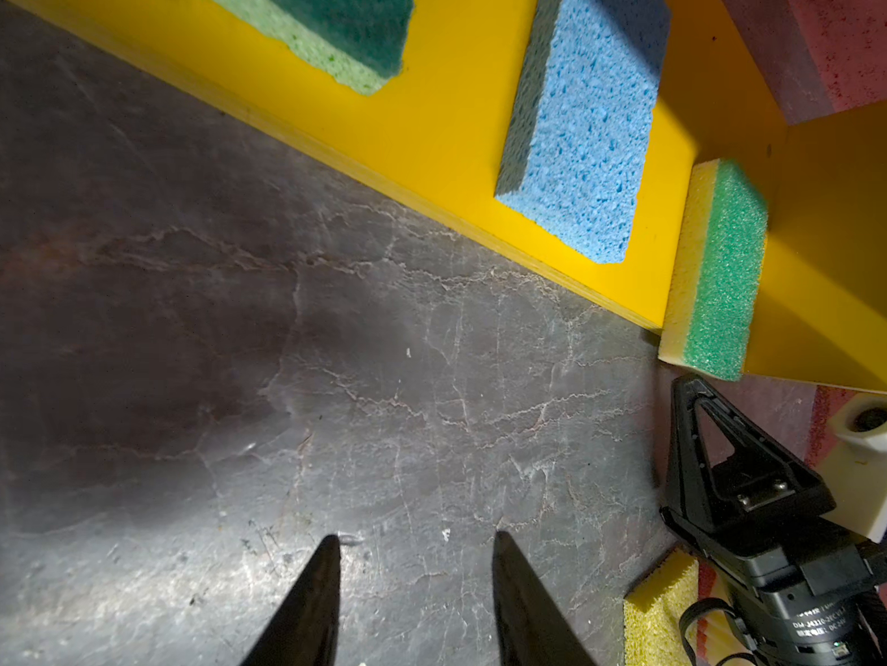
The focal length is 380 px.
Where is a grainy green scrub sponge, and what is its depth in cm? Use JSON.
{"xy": [723, 229], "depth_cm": 22.9}
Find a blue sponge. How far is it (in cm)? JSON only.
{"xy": [595, 52], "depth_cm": 15.7}
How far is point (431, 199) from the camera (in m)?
0.137
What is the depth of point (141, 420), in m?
0.106
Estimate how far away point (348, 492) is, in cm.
14.3
